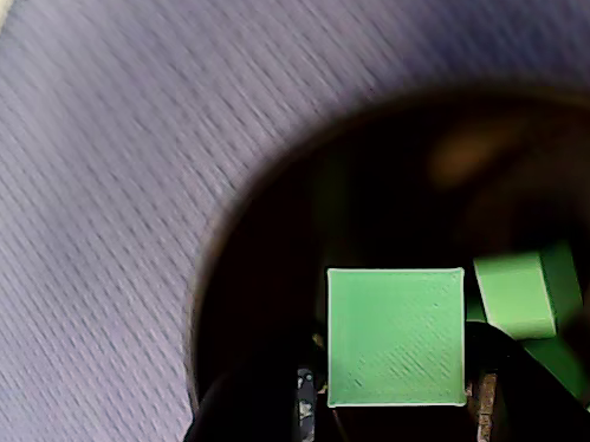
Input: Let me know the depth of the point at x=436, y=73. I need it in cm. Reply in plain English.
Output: Measured from the camera, the point at x=436, y=73 is 20 centimeters away.
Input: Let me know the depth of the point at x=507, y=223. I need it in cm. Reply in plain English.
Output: Measured from the camera, the point at x=507, y=223 is 19 centimeters away.
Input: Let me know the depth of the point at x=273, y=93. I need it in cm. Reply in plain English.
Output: Measured from the camera, the point at x=273, y=93 is 23 centimeters away.
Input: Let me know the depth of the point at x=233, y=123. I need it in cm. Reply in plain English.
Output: Measured from the camera, the point at x=233, y=123 is 24 centimeters away.
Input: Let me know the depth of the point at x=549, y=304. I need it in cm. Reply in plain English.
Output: Measured from the camera, the point at x=549, y=304 is 17 centimeters away.
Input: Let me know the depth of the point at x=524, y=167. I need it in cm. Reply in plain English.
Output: Measured from the camera, the point at x=524, y=167 is 19 centimeters away.
